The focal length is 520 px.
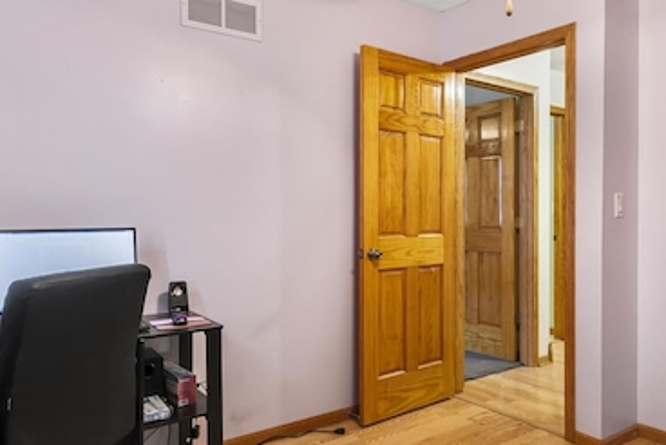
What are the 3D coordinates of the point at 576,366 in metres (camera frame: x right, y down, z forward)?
(1.28, 0.76, 2.78)

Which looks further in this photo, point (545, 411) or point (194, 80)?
point (545, 411)

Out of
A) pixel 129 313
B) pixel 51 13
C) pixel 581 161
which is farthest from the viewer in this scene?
pixel 581 161

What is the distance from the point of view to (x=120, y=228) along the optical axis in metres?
2.18

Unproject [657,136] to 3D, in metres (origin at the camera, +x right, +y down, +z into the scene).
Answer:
(1.74, -0.46, 2.80)

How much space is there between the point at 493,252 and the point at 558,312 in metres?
1.01

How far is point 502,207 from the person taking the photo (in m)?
4.25

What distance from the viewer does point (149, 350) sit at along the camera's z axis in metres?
2.21

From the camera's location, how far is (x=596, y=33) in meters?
2.67

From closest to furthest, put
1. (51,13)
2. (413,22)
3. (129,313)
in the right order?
(129,313), (51,13), (413,22)

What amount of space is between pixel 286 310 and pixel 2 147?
1.54m

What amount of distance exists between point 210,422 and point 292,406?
2.73 feet

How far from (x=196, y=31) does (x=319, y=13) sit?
76 centimetres

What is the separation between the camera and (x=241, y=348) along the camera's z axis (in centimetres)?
267

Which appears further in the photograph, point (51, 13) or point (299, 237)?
point (299, 237)

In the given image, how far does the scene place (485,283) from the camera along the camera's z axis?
4.46 meters

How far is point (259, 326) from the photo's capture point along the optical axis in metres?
2.73

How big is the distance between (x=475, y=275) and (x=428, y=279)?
57.4 inches

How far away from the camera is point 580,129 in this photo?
275 centimetres

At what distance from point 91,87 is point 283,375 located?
1.72 meters

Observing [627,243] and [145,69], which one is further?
[627,243]

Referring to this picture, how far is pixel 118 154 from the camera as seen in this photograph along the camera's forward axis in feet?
7.55

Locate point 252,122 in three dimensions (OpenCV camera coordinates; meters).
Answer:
(-0.42, -0.52, 2.68)
